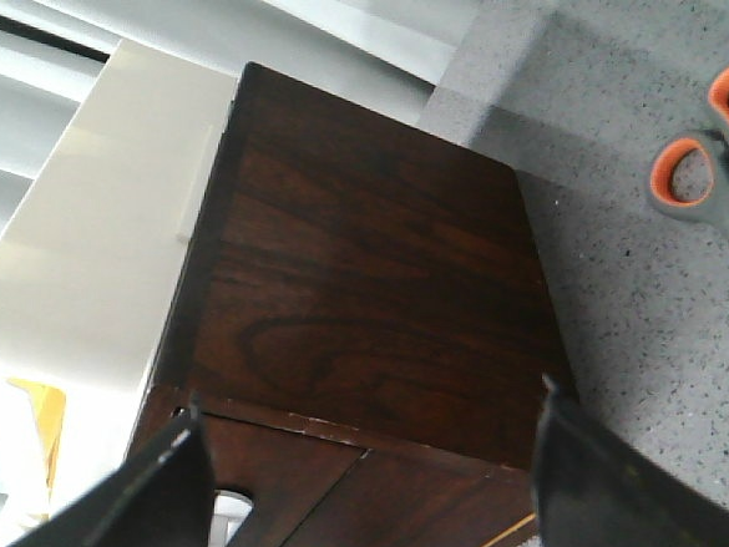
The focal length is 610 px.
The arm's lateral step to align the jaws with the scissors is 0.15 m to the right.
